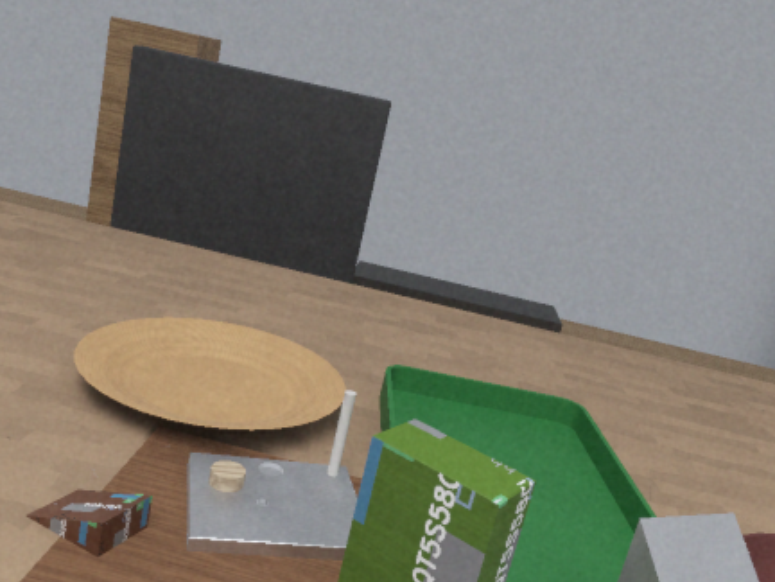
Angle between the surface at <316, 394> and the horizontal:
25°
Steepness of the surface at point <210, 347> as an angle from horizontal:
21°
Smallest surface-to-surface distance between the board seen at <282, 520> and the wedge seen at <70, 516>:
1 inch
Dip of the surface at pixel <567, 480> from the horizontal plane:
0°
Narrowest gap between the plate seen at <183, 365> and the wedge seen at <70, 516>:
3 inches
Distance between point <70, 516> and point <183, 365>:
10 inches
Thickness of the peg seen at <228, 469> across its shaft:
1 inch
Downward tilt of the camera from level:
15°
